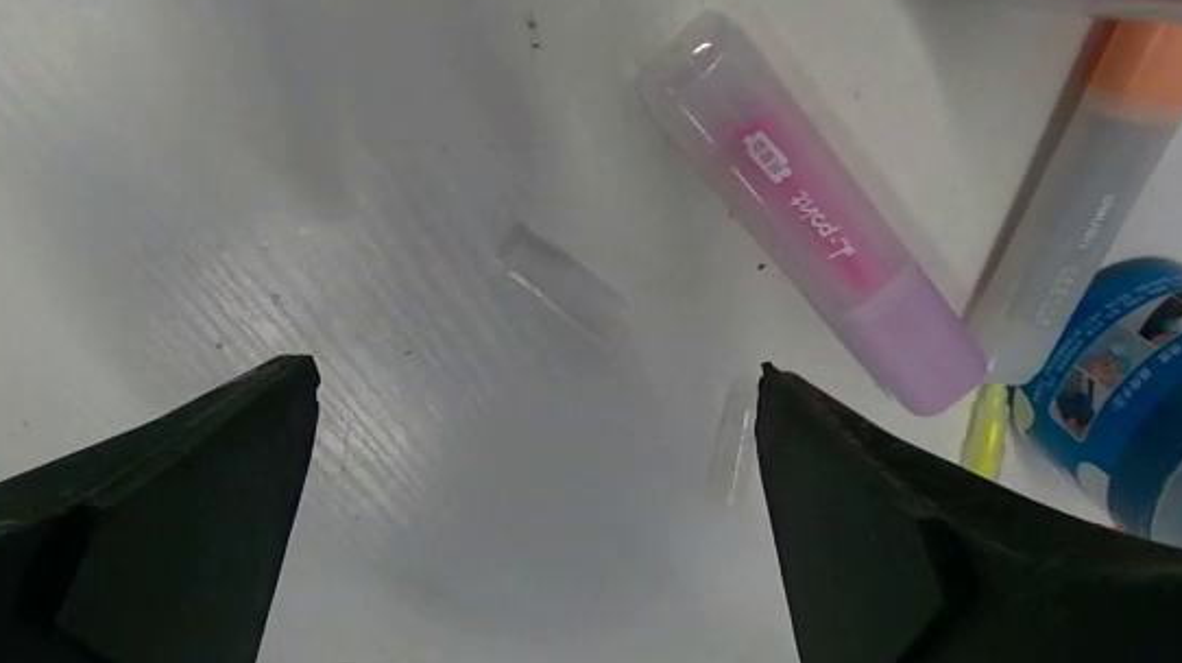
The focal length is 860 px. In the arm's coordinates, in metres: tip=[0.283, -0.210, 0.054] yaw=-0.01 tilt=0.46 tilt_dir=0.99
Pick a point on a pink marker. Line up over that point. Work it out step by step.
Pink marker: at (712, 88)
Where the gripper would land: (487, 271)
Error right in the image ≈ 0.044 m
Error up in the image ≈ 0.040 m
Image right, in the arm's axes = (cos(yaw), sin(yaw)) = (cos(-0.01), sin(-0.01)) = (1.000, -0.010)
Image up, in the arm's axes = (-sin(yaw), cos(yaw)) = (0.010, 1.000)
Move = error right * image right + error up * image up = 0.044 * (1.000, -0.010) + 0.040 * (0.010, 1.000) = (0.044, 0.040) m
Goal = tip + move = (0.283, -0.210) + (0.044, 0.040) = (0.327, -0.170) m
Length of the move = sqrt(0.044^2 + 0.040^2) = 0.059 m
Lined up already (within 0.02 m)? 0.059 >= 0.02, so no
